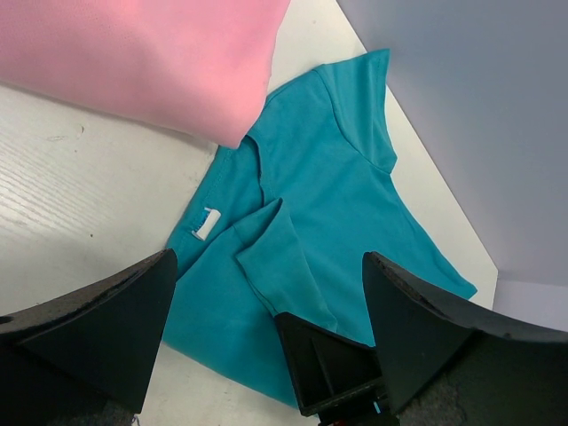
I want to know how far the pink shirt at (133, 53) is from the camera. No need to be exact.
Approx. 20 cm.

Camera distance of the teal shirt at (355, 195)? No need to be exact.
Approx. 43 cm.

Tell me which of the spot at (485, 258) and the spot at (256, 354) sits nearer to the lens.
The spot at (256, 354).

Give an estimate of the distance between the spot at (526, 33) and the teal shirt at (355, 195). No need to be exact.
Approx. 24 cm.

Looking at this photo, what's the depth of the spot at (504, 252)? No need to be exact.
Approx. 77 cm.

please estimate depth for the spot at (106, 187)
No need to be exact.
Approx. 23 cm.

